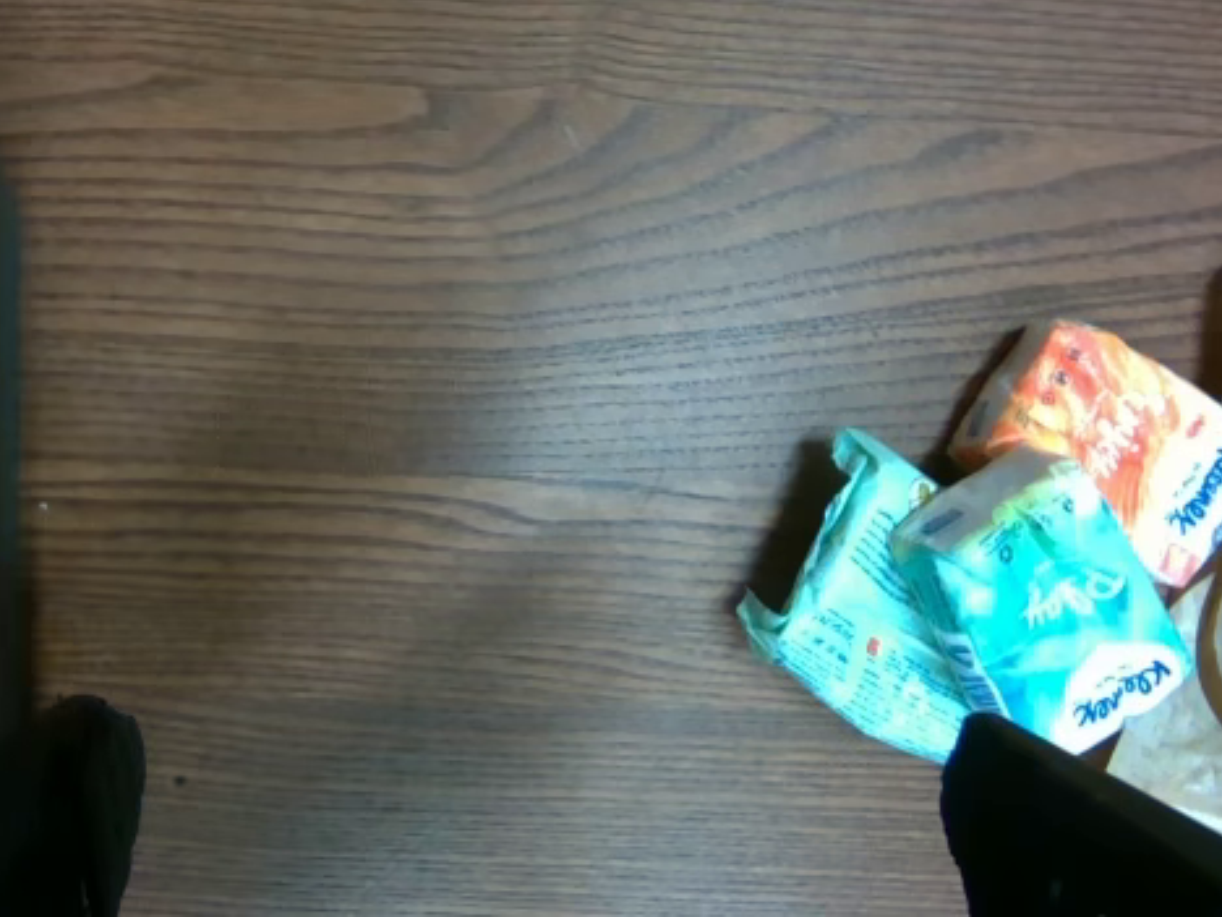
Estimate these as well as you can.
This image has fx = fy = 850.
Which of the orange packet near (1082, 398) or the teal pack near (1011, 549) survives longer if the picture is cropped downward from its top?
Answer:
the teal pack
After applying np.flipud to the image, which would appear higher, the teal pack or the orange packet near (1082, 398)?
Answer:
the teal pack
